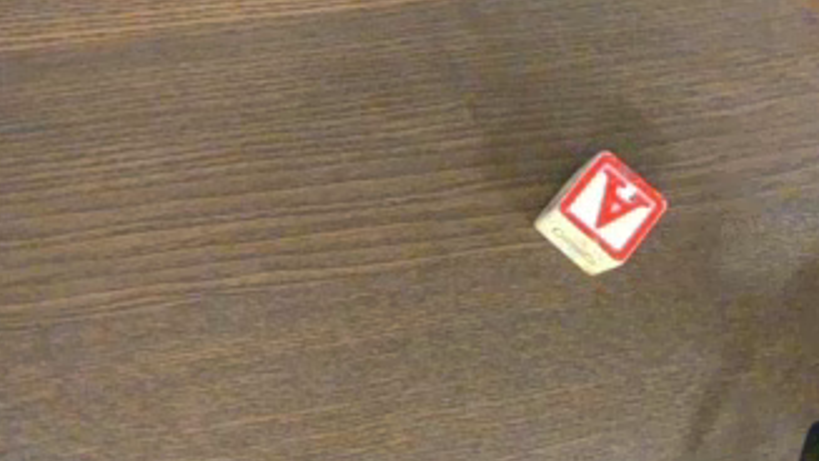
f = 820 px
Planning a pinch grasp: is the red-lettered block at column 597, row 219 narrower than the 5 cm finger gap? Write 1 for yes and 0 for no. 1
